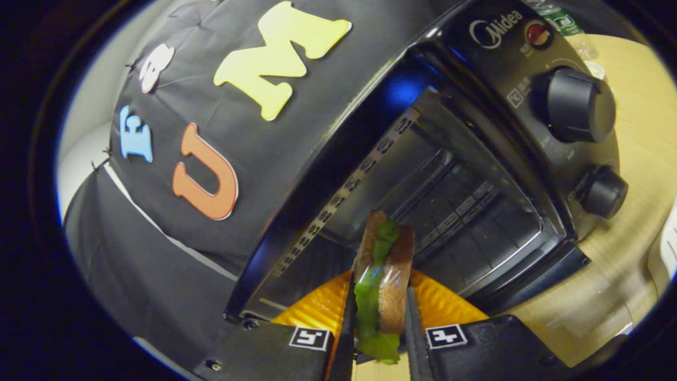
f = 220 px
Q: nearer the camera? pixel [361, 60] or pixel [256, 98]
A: Pixel [361, 60].
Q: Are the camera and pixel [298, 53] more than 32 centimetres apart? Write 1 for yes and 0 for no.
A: 1
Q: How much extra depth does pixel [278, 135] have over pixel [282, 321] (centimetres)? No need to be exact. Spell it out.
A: Forty-four centimetres.
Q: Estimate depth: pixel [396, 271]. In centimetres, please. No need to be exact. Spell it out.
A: Eleven centimetres.
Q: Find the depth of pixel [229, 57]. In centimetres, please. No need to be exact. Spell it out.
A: Forty-four centimetres.
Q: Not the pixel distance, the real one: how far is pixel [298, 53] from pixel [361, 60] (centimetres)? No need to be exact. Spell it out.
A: Sixteen centimetres.
